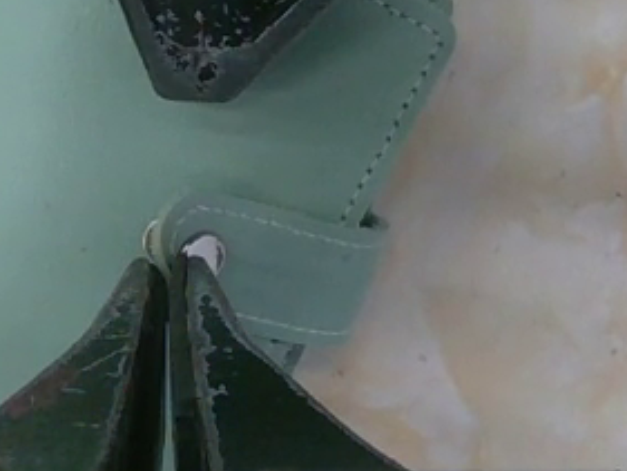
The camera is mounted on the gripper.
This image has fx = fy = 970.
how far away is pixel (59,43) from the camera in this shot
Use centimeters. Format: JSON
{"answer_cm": 14.7}
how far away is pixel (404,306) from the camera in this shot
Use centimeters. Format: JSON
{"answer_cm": 18.9}
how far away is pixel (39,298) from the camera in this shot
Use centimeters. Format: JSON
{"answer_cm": 15.4}
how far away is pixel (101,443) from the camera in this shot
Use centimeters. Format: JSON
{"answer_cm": 8.1}
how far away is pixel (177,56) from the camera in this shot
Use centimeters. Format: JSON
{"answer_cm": 13.5}
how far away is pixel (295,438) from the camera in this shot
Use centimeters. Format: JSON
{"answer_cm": 8.4}
